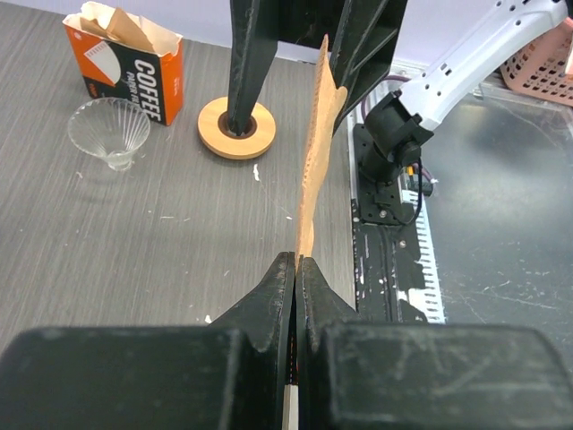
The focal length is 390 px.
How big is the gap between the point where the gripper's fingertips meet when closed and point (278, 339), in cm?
7.6

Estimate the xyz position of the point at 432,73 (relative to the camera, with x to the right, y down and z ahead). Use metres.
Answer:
(0.186, -0.180, 0.484)

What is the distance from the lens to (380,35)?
194 mm

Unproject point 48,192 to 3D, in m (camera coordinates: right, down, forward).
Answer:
(-0.316, -0.030, 0.522)

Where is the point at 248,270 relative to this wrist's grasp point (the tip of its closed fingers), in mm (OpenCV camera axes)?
(-52, 56, 370)

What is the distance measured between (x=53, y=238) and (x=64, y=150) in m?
0.141

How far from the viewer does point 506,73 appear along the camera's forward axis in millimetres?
839

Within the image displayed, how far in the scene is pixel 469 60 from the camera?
0.454 meters

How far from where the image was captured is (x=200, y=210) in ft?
1.811

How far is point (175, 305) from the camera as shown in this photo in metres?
0.480

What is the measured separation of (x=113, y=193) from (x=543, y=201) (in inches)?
28.70

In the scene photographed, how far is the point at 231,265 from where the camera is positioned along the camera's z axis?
1.703 ft

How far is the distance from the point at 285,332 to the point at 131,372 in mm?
54

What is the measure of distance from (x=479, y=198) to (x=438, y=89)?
0.269 m

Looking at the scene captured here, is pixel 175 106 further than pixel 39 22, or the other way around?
pixel 39 22

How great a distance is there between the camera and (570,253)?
0.641 m

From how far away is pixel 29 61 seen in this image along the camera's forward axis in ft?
2.057

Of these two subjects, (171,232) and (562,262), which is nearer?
(171,232)

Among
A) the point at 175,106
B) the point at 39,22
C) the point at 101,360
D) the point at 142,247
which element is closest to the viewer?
the point at 101,360

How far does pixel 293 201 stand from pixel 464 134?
39.1 cm

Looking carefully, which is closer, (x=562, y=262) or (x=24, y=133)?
(x=24, y=133)

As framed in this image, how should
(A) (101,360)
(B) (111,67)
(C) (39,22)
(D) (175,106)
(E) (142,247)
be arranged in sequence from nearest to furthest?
1. (A) (101,360)
2. (E) (142,247)
3. (B) (111,67)
4. (D) (175,106)
5. (C) (39,22)

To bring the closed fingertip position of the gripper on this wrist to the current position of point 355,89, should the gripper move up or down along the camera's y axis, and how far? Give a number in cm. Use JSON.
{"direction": "up", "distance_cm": 8.6}

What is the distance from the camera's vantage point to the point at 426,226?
611 mm

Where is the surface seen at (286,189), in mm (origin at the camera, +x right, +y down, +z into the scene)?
(0, -39, 598)

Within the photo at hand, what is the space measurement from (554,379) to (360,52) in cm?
18.0

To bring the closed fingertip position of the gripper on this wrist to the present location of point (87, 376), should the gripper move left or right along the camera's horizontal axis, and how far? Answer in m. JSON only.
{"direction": "left", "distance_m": 0.019}
